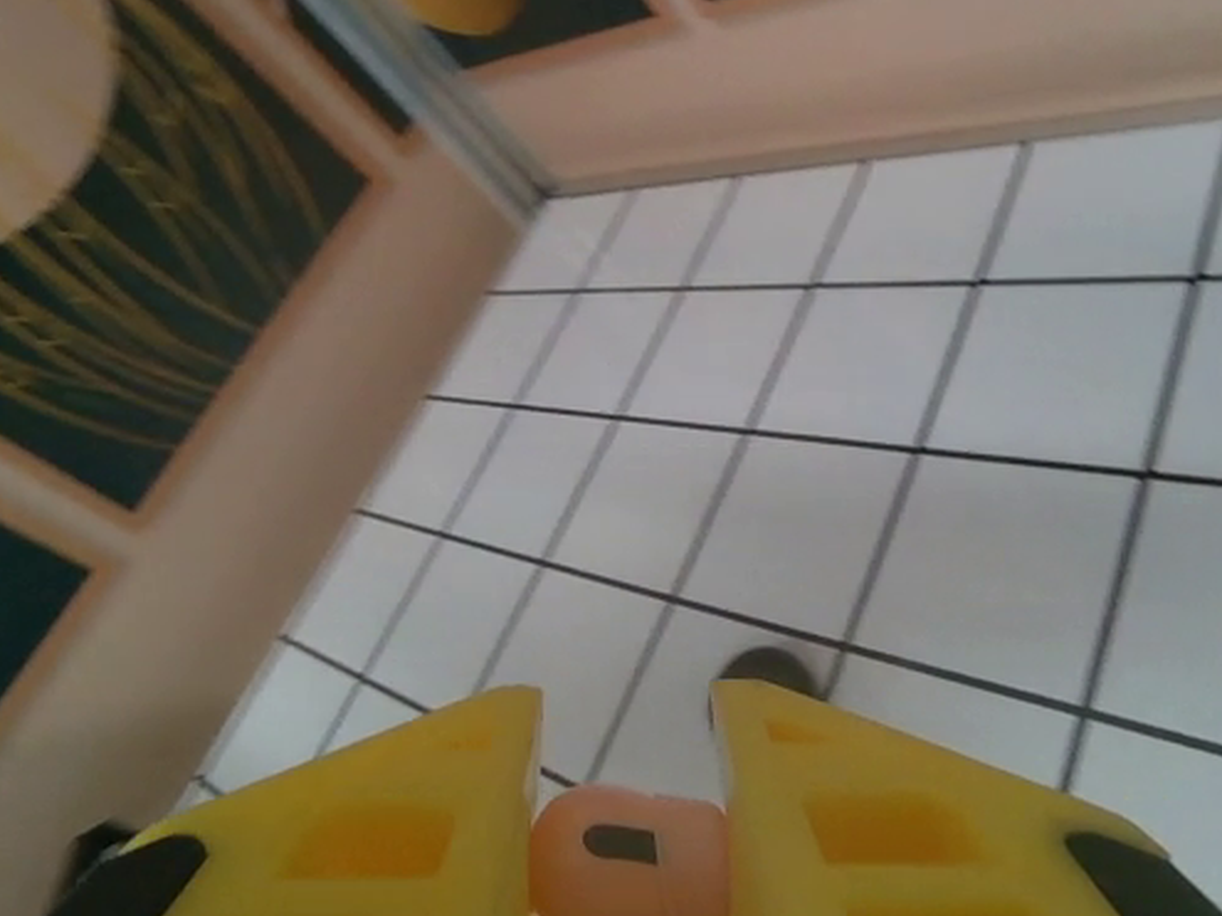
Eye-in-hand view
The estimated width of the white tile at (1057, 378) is 0.089 meters.
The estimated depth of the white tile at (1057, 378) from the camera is 0.437 meters.
